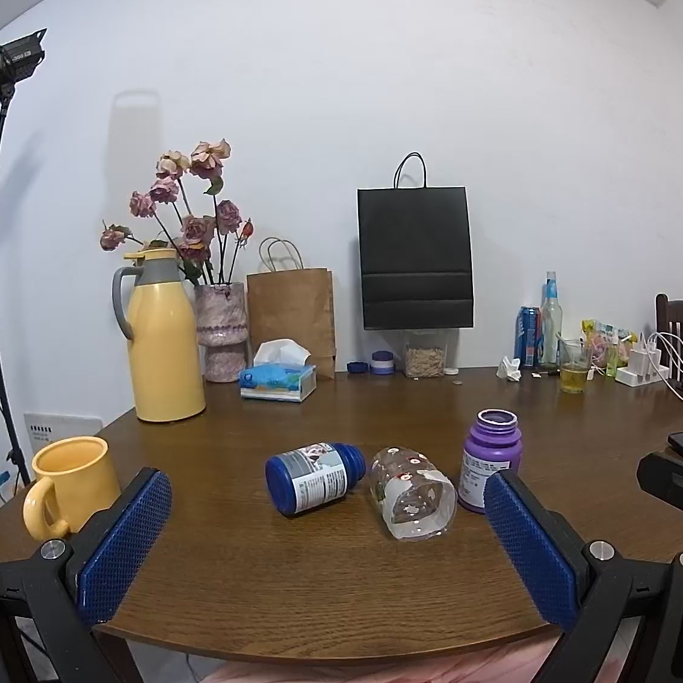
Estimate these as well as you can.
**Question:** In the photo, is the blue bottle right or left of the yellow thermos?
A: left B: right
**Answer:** B: right

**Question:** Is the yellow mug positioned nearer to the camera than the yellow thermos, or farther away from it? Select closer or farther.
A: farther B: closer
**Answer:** B: closer

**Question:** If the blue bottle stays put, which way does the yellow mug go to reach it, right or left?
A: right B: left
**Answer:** A: right

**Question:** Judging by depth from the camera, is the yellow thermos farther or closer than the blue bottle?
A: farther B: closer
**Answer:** A: farther

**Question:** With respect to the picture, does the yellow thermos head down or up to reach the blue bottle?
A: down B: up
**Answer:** A: down

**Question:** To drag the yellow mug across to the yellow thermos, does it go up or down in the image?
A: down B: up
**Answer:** B: up

